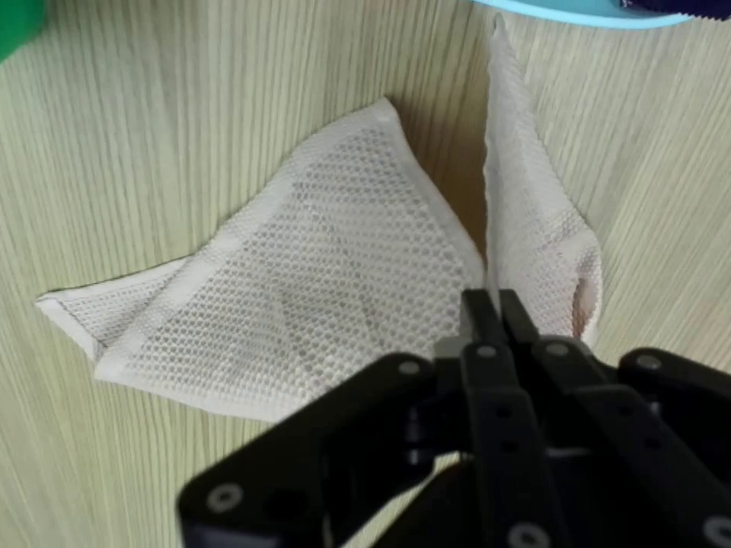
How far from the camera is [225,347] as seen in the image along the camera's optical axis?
0.350 meters

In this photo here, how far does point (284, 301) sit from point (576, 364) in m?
0.234

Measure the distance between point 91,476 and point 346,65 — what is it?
0.408 metres

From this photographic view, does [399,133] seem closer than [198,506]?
No

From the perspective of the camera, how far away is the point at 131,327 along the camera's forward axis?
36.8cm

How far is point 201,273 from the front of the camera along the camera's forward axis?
34.2 cm

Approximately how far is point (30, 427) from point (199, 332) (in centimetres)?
19.6

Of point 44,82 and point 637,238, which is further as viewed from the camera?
point 637,238

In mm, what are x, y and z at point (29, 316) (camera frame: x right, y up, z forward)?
(-219, -28, 374)

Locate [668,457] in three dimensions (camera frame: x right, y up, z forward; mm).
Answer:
(46, -28, 82)

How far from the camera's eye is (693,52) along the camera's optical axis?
25.5cm

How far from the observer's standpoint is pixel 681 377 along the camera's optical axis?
4.43 inches

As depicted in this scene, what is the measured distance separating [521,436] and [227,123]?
24.5 centimetres

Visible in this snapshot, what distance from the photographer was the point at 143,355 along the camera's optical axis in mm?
369

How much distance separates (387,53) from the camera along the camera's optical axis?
0.864 feet

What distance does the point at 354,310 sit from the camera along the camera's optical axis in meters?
0.317

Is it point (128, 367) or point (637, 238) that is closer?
point (637, 238)

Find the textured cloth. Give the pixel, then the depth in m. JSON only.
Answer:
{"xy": [324, 266], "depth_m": 0.319}
